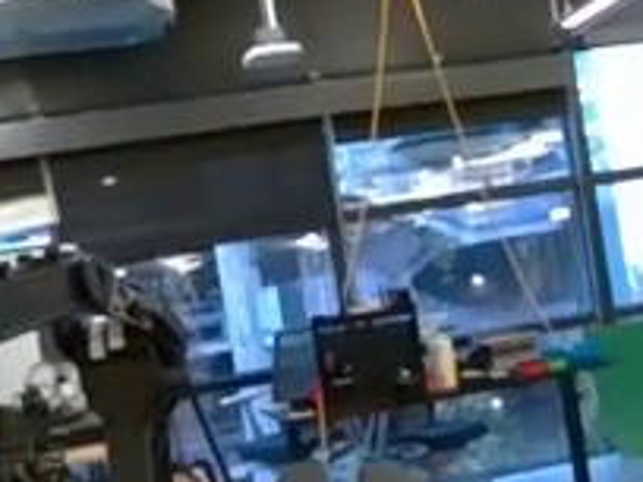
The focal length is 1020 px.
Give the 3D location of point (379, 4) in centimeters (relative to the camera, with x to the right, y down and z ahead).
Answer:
(26.6, -110.9, 510.6)

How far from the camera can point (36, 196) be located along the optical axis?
15.435ft

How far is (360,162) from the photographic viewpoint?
16.431 feet

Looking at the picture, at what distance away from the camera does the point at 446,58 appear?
513.7 centimetres

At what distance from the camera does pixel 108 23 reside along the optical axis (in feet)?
14.53

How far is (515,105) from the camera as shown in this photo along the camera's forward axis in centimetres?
518.4

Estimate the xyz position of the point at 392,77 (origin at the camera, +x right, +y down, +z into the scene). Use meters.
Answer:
(0.326, -0.765, 5.078)

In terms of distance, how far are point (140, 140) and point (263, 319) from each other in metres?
1.00

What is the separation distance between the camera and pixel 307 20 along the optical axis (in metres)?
5.04

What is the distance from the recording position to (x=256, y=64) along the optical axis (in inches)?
194.12

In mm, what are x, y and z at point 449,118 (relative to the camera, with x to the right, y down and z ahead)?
(600, -575, 5112)

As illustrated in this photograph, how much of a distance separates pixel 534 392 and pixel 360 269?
100.2 centimetres

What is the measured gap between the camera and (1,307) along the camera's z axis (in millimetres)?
599

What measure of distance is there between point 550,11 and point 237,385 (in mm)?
2370

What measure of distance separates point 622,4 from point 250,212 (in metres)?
2.12

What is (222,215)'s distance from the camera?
190.55 inches
